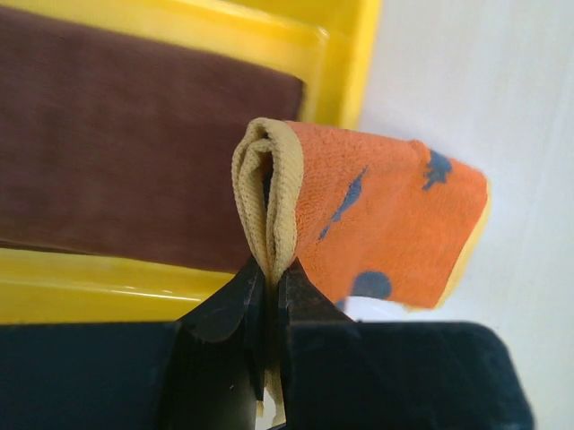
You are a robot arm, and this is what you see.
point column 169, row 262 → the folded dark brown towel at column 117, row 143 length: 8.9 centimetres
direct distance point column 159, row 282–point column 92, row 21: 19.0 centimetres
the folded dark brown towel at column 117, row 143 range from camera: 23.5 centimetres
